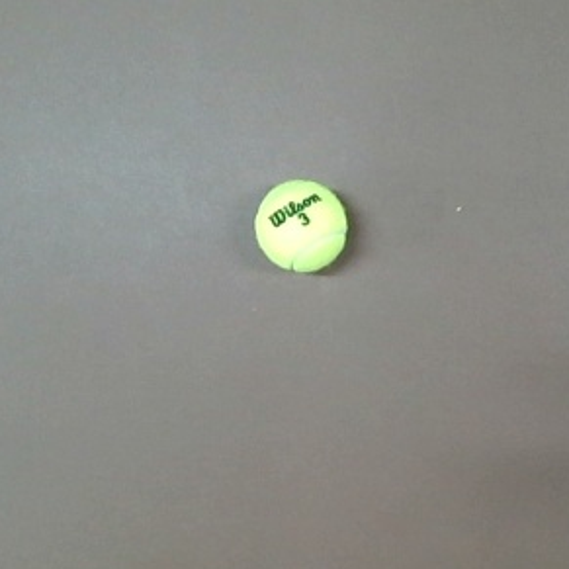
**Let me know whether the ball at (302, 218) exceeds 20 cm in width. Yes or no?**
no

